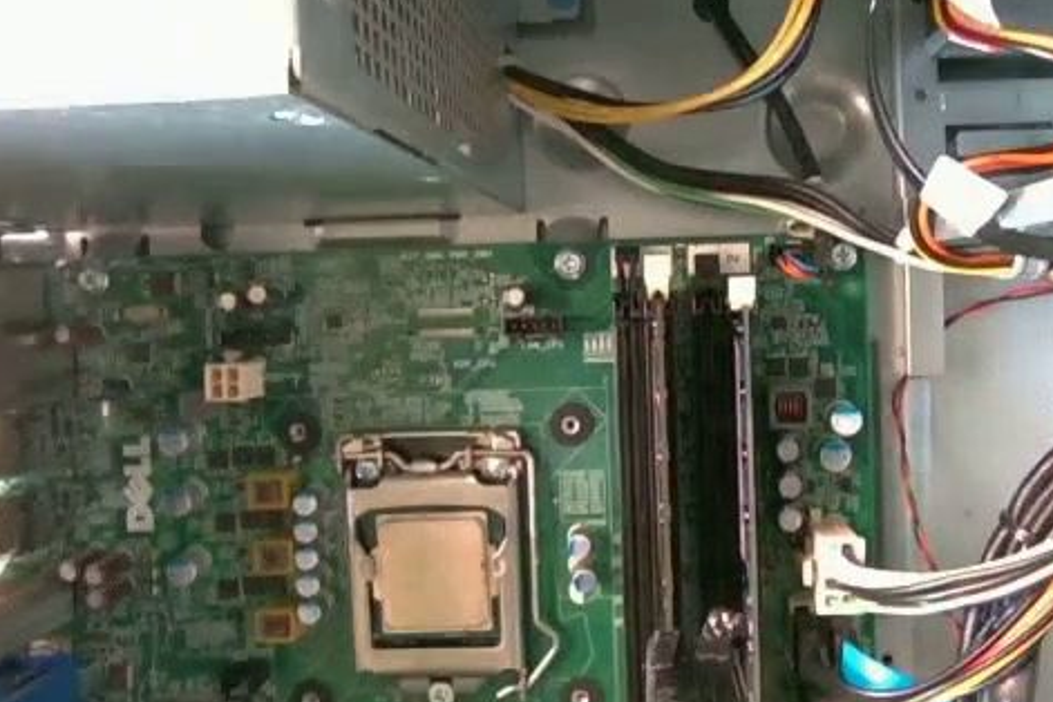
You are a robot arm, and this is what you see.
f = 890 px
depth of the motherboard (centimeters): 23.8
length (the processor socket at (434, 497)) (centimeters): 6.7
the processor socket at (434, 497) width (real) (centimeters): 4.7
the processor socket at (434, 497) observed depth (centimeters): 23.7
